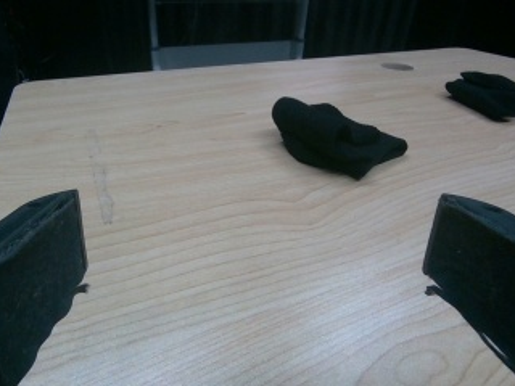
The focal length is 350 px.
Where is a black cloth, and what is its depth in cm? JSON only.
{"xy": [333, 143], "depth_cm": 25.5}
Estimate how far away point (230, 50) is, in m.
1.20
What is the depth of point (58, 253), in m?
0.08
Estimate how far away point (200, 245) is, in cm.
19.9
